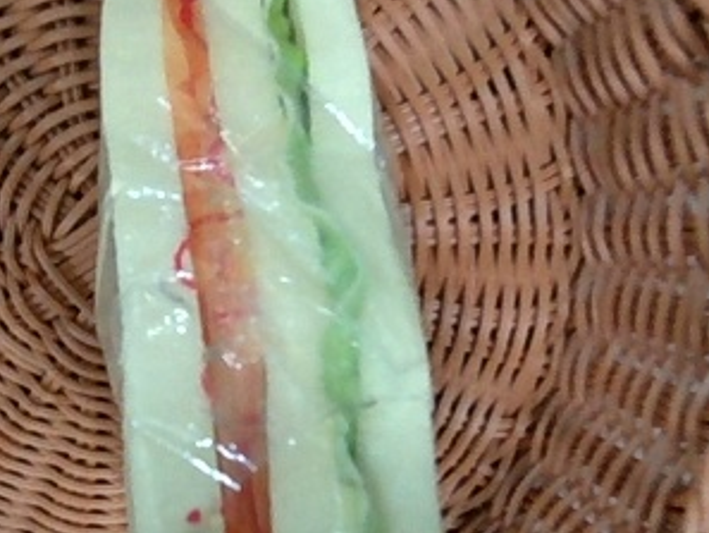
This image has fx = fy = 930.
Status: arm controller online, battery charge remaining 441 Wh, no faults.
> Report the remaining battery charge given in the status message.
The remaining battery charge is 441 Wh.
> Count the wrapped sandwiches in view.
There is one wrapped sandwich.
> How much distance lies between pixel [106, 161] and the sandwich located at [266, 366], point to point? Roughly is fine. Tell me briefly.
~5 cm
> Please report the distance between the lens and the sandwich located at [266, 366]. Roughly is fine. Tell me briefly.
Estimated at 14 cm.
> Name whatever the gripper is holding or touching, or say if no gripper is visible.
No gripper visible
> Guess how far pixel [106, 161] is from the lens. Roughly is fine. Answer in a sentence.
The camera is 16 cm from pixel [106, 161].
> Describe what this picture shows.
A plastic-wrapped sandwich with layers of white bread and orange and green fillings lies in a brown woven wicker basket.
